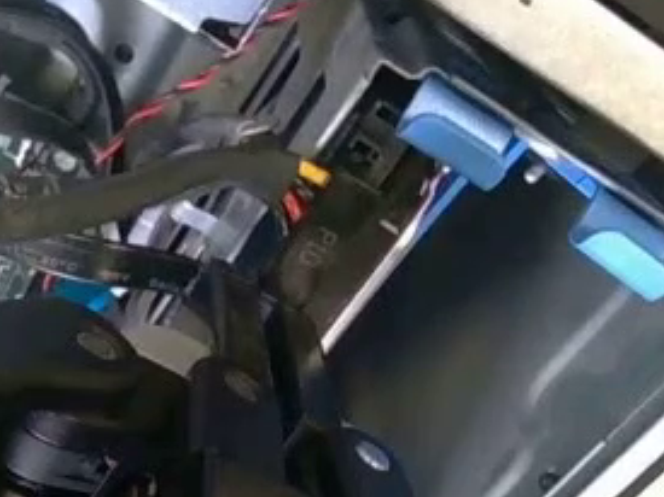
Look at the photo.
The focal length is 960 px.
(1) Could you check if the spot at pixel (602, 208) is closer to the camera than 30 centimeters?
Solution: yes
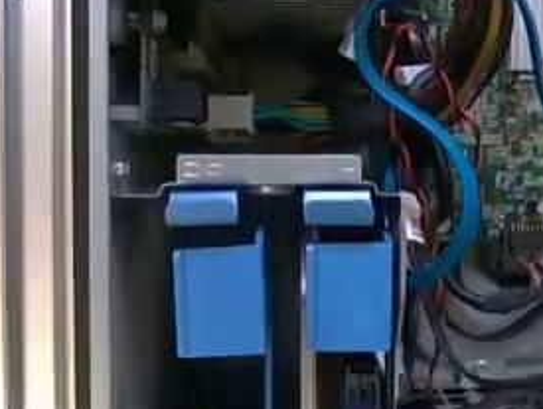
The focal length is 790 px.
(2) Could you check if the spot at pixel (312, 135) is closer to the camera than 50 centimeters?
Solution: yes
